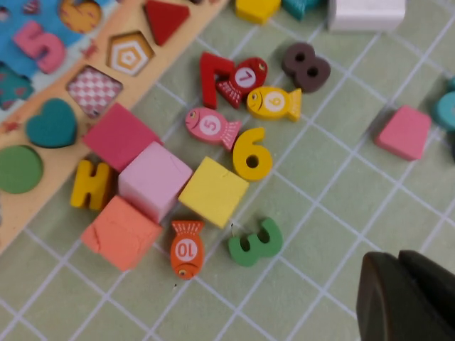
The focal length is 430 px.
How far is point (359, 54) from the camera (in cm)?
34.3
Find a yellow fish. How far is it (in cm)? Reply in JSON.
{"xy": [274, 103], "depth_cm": 31.9}
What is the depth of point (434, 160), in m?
0.32
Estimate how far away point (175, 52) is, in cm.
33.9
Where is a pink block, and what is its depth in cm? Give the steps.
Position in the image: (404, 131)
Opposite edges: (394, 154), (416, 110)
Size in pixels = √((416 − 394)² + (154 − 110)²) = 49 px
True size ≈ 3.7 cm
Depth = focal length × true size / size in pixels = 430 × 3.7 / 49 = 32.5 cm
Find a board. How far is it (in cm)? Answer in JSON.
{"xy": [72, 34], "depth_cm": 33.4}
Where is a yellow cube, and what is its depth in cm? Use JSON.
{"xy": [214, 192], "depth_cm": 28.6}
